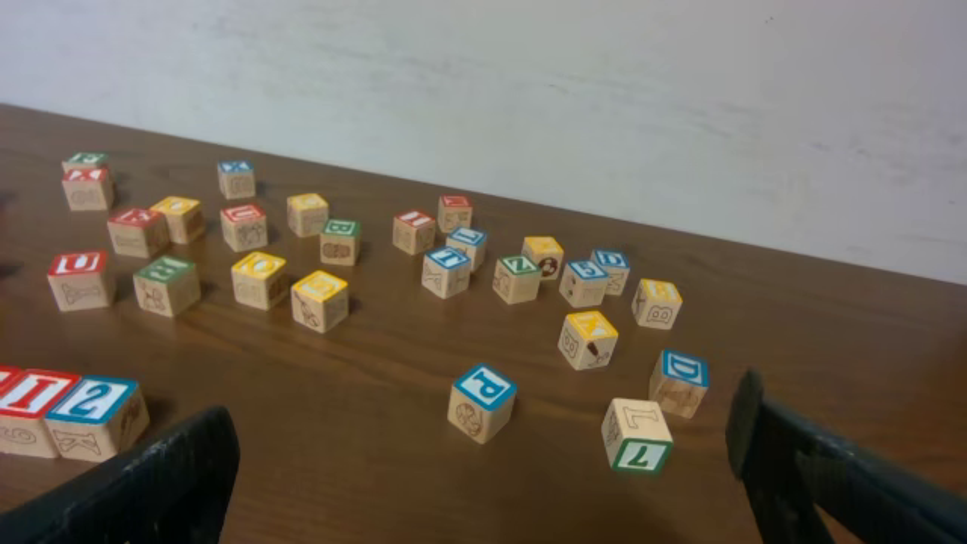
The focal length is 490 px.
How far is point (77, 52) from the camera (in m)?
0.612
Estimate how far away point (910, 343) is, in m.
0.464
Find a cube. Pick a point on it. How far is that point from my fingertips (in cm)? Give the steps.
Where the fingertips would meet: at (477, 449), depth ~ 9.5 cm
Cube: at (481, 392), depth ~ 29.4 cm
Forward = object depth - fingertip depth = 29.4 - 9.5 = 19.9 cm
Right of the fingertips ~ 0.2 cm
Down from the fingertips ~ 3.8 cm
Straight-line distance = sqrt(forward**2 + right**2 + down**2) = sqrt(19.9**2 + 0.2**2 + 3.8**2) = 20.3 cm
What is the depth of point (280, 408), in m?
0.300
